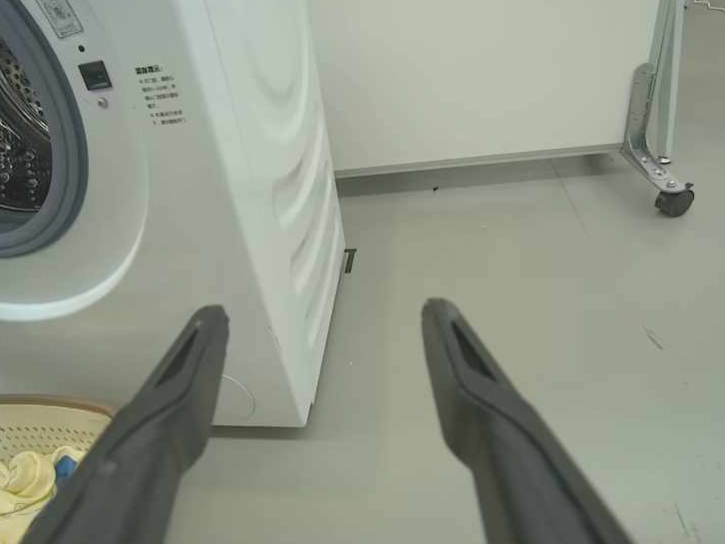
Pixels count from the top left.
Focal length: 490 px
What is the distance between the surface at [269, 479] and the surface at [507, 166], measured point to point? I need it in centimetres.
Approx. 85.2 cm.
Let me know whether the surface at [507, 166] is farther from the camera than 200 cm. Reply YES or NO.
NO.
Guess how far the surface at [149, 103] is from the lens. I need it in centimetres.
Approx. 36.7 cm.
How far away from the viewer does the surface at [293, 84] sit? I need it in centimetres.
Approx. 59.7 cm.
